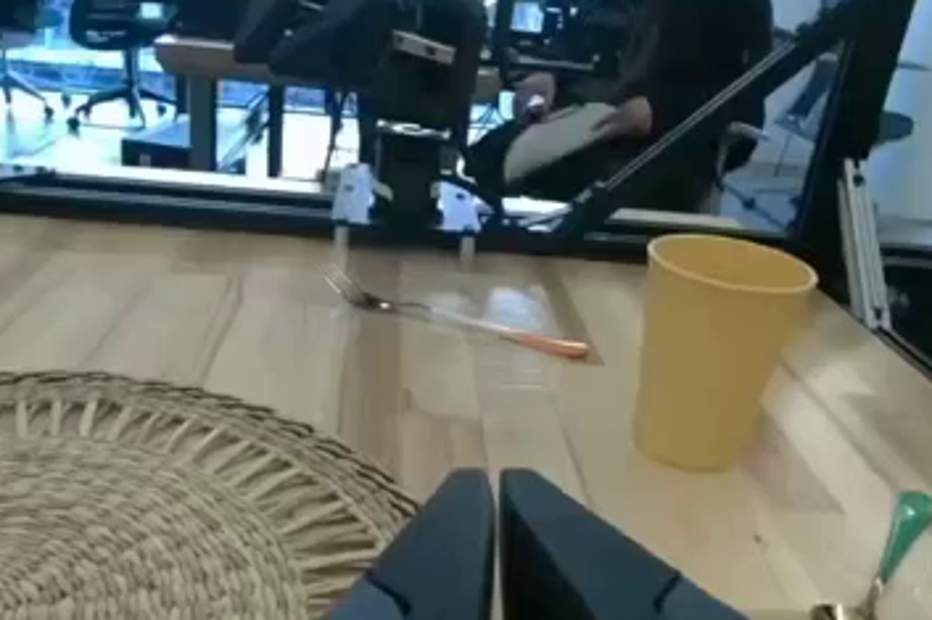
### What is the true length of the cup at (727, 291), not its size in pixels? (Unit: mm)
About 120 millimeters

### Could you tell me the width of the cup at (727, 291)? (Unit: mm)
About 64 millimeters

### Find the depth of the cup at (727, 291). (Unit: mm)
About 389 millimeters

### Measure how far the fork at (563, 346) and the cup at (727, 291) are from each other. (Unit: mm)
About 192 millimeters

